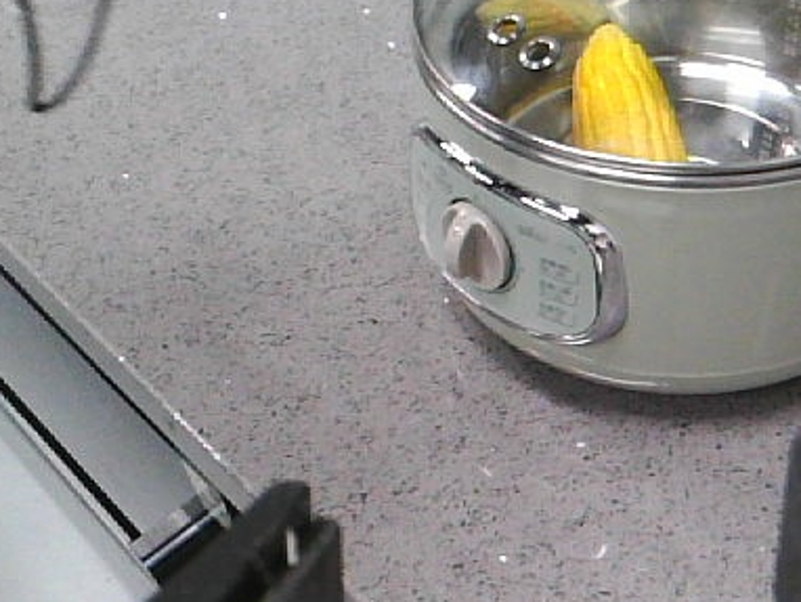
### how far sideways is the yellow corn located at [623, 97] from the tool tip
Use metres. A rough figure will do.
right 0.04

### What's the remaining forward stroke to the yellow corn located at [623, 97], in metres? A rough figure will do. Number only.
0.37

